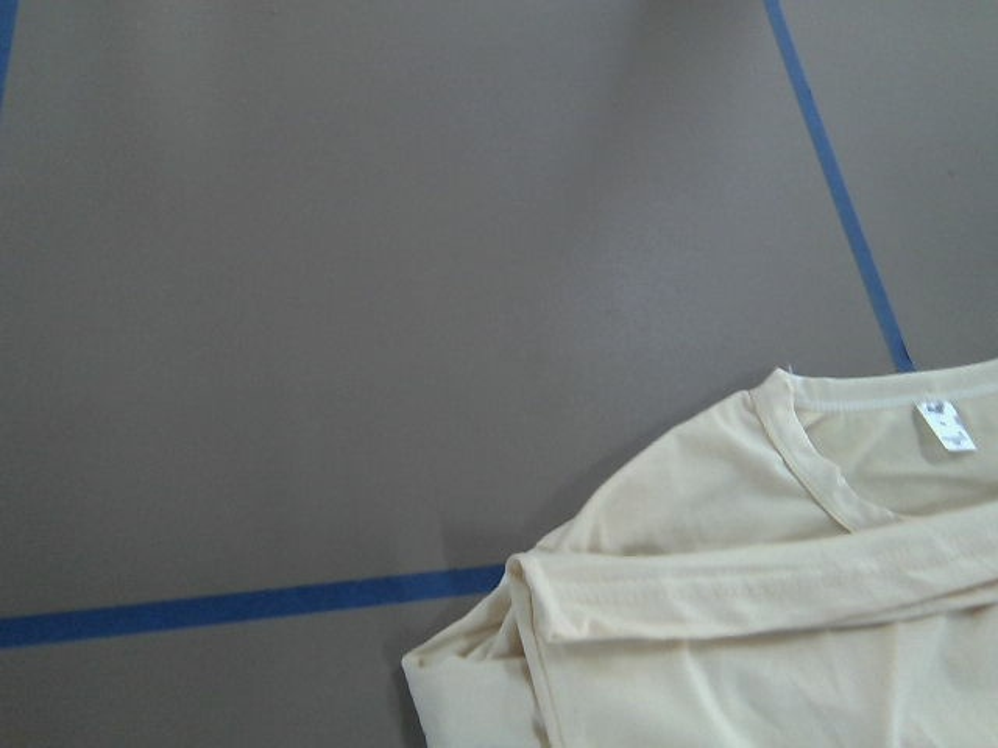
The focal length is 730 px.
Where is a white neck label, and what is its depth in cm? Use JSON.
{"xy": [941, 413], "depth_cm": 32.7}
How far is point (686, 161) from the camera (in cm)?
36.2
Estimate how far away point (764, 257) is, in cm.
34.7
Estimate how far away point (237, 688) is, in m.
0.24
